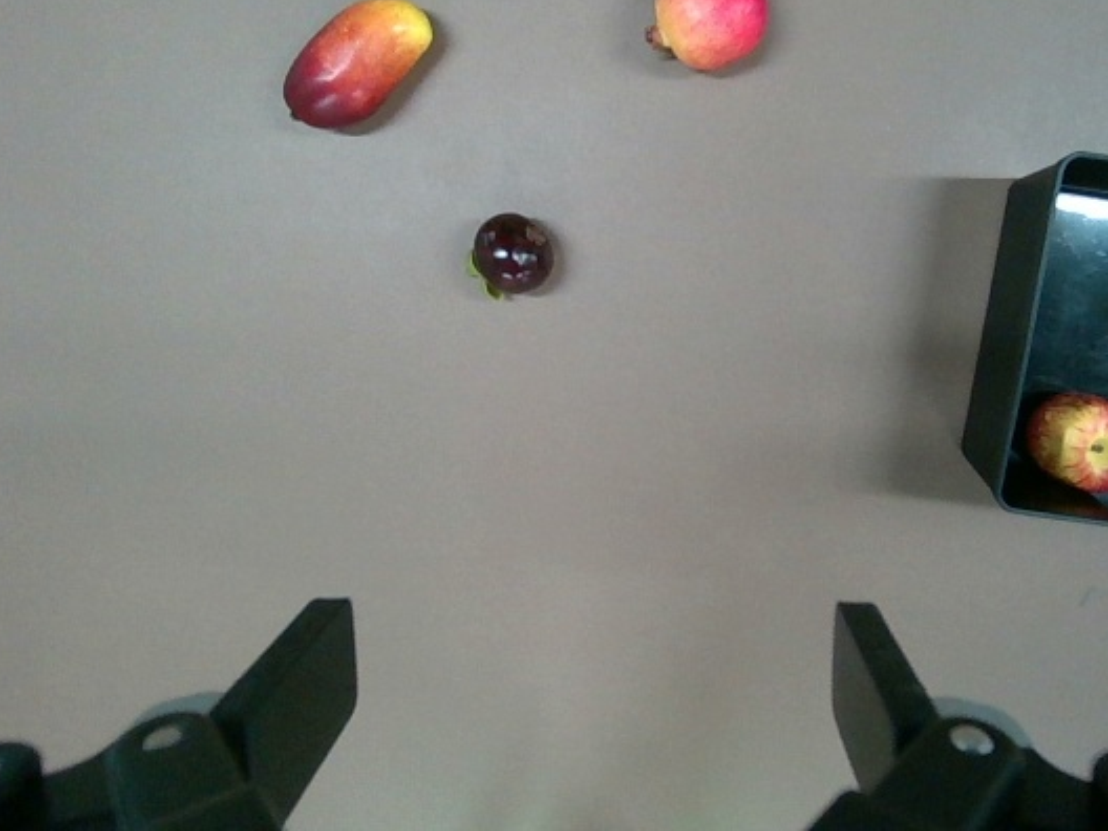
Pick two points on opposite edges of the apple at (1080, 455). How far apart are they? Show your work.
Physical span ~ 6.6 cm
Endpoints: (1069, 486), (1103, 400)
Span in pixels = sqrt((1103 - 1069)**2 + (486 - 400)**2) = 92 px
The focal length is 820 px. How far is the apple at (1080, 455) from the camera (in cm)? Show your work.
Depth = focal length * physical span / span in pixels = 820 * 6.6 / 92 = 58.8 cm
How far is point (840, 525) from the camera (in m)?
0.658
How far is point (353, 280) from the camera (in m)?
0.654
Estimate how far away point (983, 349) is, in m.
0.624
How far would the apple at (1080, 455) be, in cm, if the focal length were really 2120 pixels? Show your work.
Depth = focal length * physical span / span in pixels = 2120 * 6.6 / 92 = 152.1 cm
